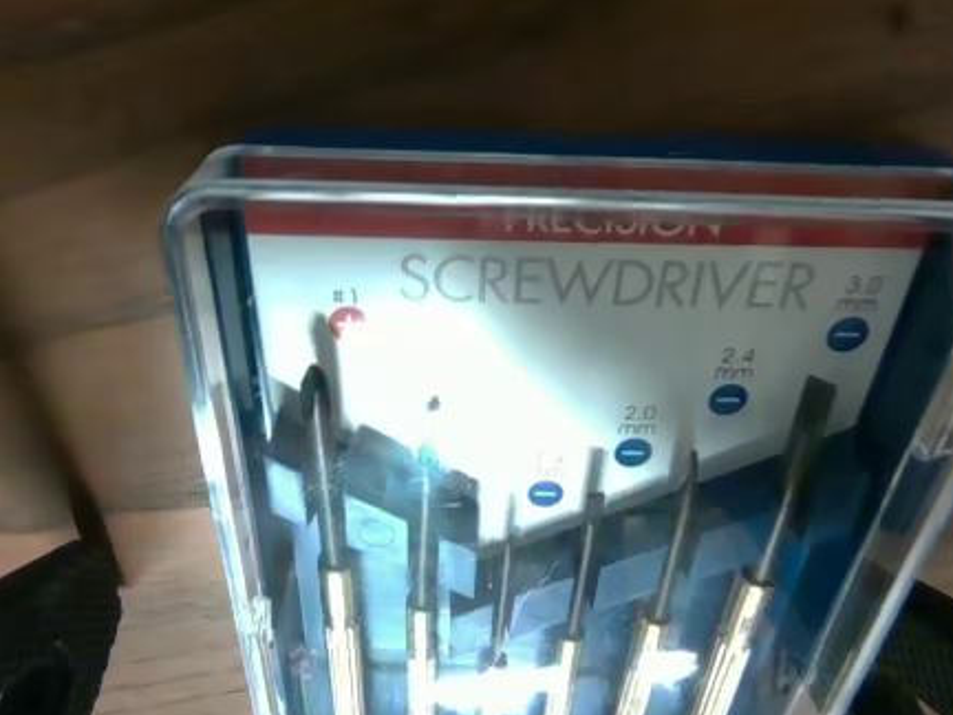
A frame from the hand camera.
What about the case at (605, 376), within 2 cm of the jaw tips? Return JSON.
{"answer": false}

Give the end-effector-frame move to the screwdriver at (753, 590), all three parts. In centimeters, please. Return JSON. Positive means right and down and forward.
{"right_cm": 3.9, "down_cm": -0.4, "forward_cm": -0.2}

